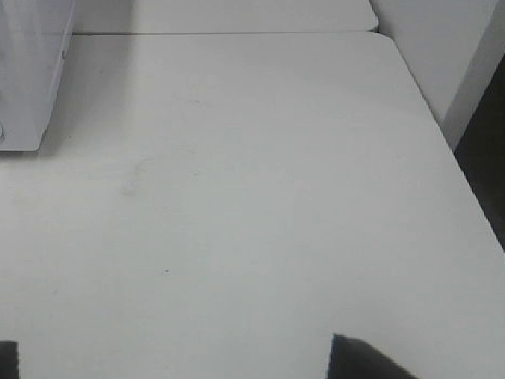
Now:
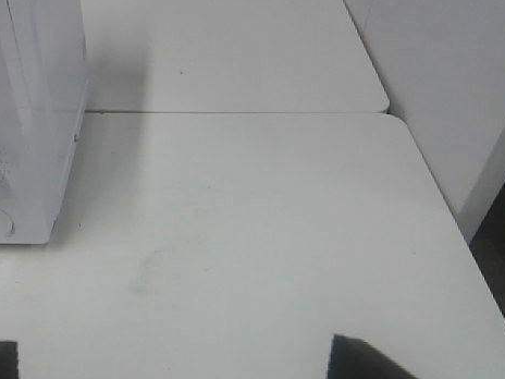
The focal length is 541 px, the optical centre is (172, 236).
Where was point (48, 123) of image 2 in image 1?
[34, 28]
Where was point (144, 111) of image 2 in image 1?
[132, 32]
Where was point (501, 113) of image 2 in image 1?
[483, 12]
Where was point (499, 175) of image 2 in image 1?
[481, 78]
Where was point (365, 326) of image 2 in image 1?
[348, 221]
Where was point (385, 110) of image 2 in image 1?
[375, 28]
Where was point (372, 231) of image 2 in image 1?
[358, 138]
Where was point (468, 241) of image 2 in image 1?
[452, 149]
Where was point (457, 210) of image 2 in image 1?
[442, 115]
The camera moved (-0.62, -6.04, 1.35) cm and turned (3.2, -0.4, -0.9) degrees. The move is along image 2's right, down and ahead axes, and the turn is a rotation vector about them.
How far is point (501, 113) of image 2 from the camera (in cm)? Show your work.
Match in image 1: (483, 12)
Lens distortion: small
With the camera's turn undone = (483, 12) rotated by (-3.2, 0.4, 0.9) degrees = (485, 51)
Disparity in y = 51 - 113 = -62 px
Pixels from centre = 51 - 236 = -185 px
Depth = (focal length * move down - pixels from centre * move ahead) / disparity = (541 * (-6.04) - (-185) * 1.35) / (-62) = (-3267.64 - (-249.75)) / (-62) = -3017.89 / (-62) = 48.7 cm
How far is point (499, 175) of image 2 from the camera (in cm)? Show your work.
Match in image 1: (481, 78)
Lens distortion: small
With the camera's turn undone = (481, 78) rotated by (-3.2, 0.4, 0.9) degrees = (484, 115)
Disparity in y = 115 - 175 = -60 px
Pixels from centre = 115 - 236 = -121 px
Depth = (focal length * move down - pixels from centre * move ahead) / disparity = (541 * (-6.04) - (-121) * 1.35) / (-60) = (-3267.64 - (-163.35)) / (-60) = -3104.29 / (-60) = 51.7 cm
